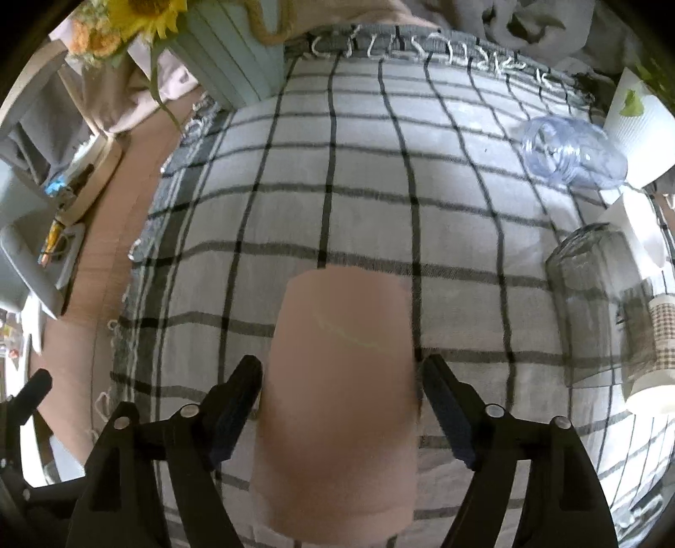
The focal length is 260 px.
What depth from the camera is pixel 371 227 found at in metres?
0.168

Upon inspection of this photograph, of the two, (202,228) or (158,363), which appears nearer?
(158,363)

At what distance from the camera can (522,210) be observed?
0.530ft

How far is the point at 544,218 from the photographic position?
0.516 ft

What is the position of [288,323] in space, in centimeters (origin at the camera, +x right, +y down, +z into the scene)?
(-2.0, 1.3, 9.6)

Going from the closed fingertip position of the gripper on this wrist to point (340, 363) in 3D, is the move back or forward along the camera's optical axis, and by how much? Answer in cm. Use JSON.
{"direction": "back", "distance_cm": 4.7}

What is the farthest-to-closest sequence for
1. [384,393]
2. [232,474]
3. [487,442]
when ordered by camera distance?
[232,474], [384,393], [487,442]

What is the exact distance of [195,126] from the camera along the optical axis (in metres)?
0.242

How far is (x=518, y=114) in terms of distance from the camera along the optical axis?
0.657 feet

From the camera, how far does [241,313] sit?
0.159 metres

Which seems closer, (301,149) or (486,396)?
(486,396)

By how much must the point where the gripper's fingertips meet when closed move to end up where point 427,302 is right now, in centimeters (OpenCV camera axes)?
(5.1, -2.9, 2.0)

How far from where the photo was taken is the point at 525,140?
0.548 ft

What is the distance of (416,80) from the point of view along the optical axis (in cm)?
22.8

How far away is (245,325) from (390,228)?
0.370 ft

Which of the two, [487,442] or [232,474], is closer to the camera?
[487,442]

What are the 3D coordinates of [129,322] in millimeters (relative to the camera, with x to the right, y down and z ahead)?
(-183, 28, 168)

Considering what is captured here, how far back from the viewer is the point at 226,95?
0.219 metres

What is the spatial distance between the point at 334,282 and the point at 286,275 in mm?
72

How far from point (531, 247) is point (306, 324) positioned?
0.169 meters

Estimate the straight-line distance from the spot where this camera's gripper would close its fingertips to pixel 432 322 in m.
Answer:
0.058

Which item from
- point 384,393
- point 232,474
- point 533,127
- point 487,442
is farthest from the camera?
point 533,127

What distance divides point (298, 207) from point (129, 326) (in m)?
0.177

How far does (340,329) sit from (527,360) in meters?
0.130

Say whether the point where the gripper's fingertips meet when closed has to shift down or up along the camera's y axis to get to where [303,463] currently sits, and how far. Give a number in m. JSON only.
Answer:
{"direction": "down", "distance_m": 0.018}

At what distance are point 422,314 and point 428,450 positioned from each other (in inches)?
3.22

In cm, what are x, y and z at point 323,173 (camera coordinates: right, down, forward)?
(-1.4, -9.0, 18.7)
